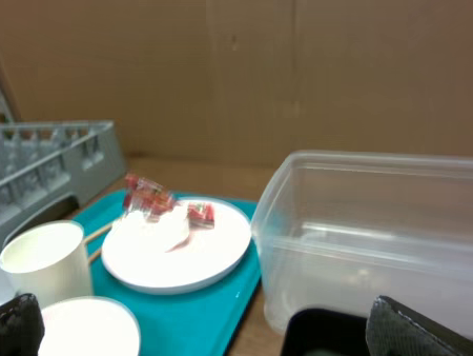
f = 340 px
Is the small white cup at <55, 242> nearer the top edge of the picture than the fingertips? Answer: yes
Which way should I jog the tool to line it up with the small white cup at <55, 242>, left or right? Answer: left
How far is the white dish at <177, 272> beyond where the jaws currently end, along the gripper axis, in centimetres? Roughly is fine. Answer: 25 cm
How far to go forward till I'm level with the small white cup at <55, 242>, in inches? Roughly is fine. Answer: 9 in
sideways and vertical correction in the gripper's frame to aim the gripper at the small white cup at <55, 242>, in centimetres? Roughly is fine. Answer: 15 cm to the left, 12 cm down
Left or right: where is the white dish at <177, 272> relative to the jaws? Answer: left
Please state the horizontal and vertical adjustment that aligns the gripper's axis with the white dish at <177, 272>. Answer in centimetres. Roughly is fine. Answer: 3 cm to the left, 18 cm down
